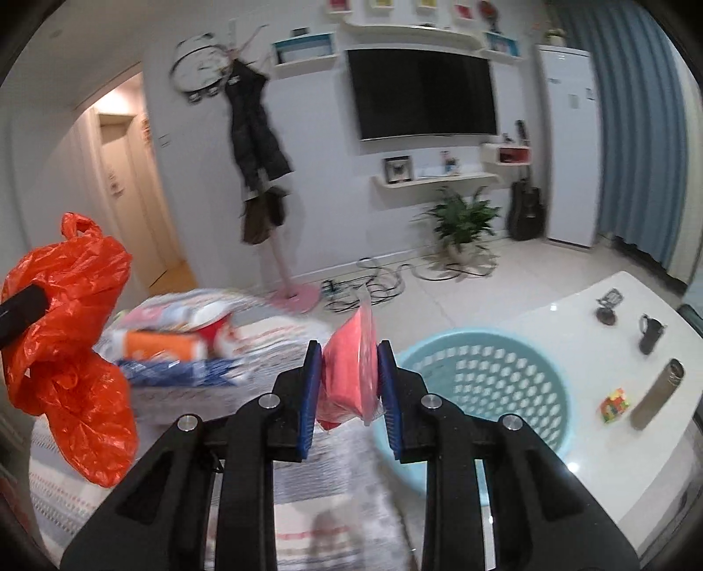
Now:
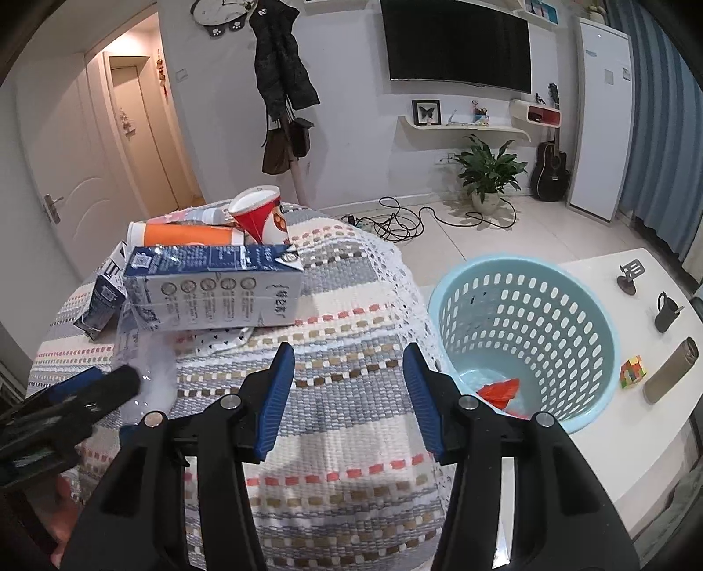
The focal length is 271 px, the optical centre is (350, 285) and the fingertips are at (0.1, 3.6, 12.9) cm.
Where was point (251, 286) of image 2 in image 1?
[206, 396]
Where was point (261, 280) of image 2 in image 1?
[213, 393]
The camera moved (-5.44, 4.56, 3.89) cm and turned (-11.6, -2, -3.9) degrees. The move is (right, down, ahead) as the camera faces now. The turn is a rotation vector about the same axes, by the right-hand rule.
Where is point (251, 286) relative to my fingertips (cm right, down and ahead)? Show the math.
Match in image 1: (206, 396)
Lens distortion: too large to triangulate
Estimated depth ≈ 18.0 cm
Right of the camera ≈ -6.9 cm
Down from the camera ≈ 0.1 cm
From the fingertips = (right, down, depth) − fingertips = (-6.9, 0.1, 18.0) − (0.1, 3.6, 12.9) = (-7.0, -3.5, 5.1) cm
Is that point where the fingertips would close? no
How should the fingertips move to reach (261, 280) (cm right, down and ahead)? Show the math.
Match in image 1: (213, 393)
Lens distortion: too large to triangulate
Estimated depth ≈ 18.0 cm
Right of the camera ≈ -6.1 cm
Down from the camera ≈ -0.3 cm
From the fingertips = (right, down, depth) − fingertips = (-6.1, -0.3, 18.0) − (0.1, 3.6, 12.9) = (-6.2, -3.9, 5.1) cm
Is that point where the fingertips would close? no
